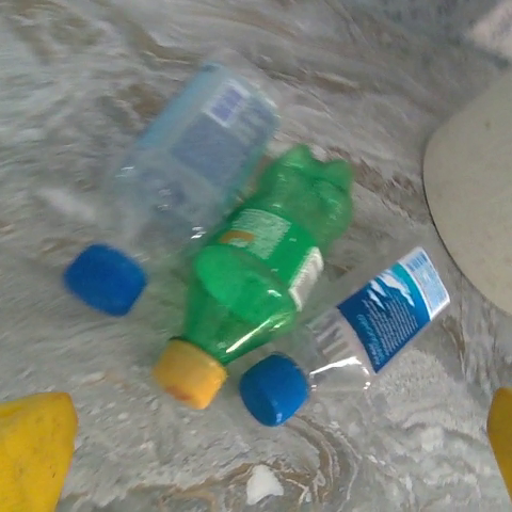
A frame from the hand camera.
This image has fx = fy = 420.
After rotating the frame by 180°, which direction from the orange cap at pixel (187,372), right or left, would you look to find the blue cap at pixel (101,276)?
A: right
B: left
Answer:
A
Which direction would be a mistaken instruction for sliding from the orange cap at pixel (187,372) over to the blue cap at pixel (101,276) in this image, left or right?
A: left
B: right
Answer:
B
